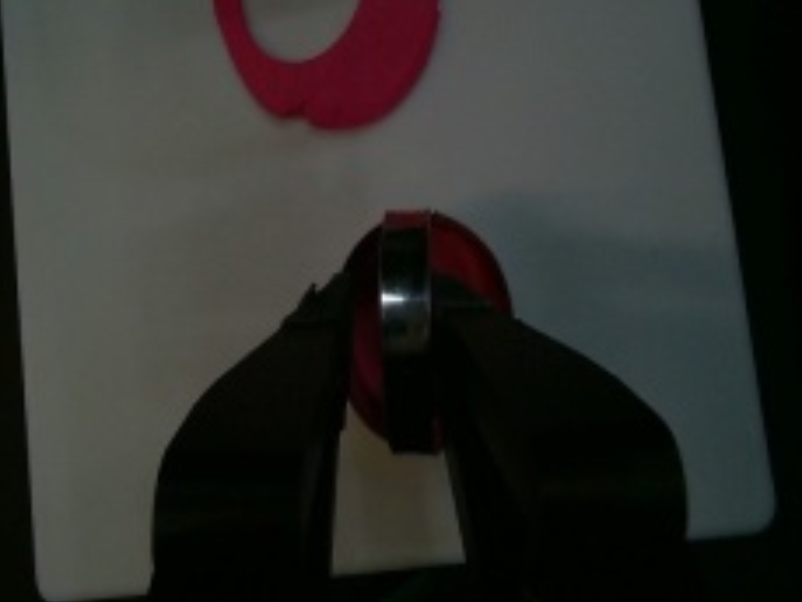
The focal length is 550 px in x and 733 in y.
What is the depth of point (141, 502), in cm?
21.3
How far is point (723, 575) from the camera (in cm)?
18.0
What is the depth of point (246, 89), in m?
0.216
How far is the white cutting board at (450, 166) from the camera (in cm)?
21.2
